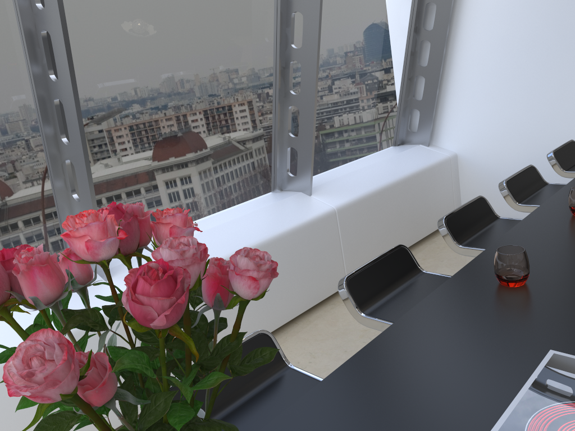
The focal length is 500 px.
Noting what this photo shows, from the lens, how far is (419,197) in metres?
4.08

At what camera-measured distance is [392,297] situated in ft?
5.79

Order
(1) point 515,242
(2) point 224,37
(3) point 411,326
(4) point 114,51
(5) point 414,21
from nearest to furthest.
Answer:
(3) point 411,326
(1) point 515,242
(4) point 114,51
(2) point 224,37
(5) point 414,21

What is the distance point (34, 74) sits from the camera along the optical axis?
2243 mm

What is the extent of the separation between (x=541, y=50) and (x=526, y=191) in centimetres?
168

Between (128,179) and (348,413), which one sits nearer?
(348,413)

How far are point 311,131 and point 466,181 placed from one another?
1.85 meters

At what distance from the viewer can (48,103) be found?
7.64 ft

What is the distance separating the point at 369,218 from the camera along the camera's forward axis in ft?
12.0

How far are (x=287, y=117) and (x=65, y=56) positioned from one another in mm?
1667

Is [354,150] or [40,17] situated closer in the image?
[40,17]

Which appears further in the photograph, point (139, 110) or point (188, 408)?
point (139, 110)

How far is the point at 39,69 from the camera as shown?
2.25 metres

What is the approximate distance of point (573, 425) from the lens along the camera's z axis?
909 mm

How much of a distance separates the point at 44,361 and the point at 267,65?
3.04m

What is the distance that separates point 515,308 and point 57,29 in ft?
6.46

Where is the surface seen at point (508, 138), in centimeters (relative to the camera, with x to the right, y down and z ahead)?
(181, -63, 407)

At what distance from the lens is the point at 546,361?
1094 millimetres

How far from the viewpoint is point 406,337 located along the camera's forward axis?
4.22ft

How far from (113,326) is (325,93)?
228 cm

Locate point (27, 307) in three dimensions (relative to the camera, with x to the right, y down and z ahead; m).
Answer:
(-0.27, 0.09, 0.51)

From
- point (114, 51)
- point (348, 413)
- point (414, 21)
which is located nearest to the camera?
point (348, 413)

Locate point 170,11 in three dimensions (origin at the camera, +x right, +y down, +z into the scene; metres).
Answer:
(-0.62, -1.08, 2.63)
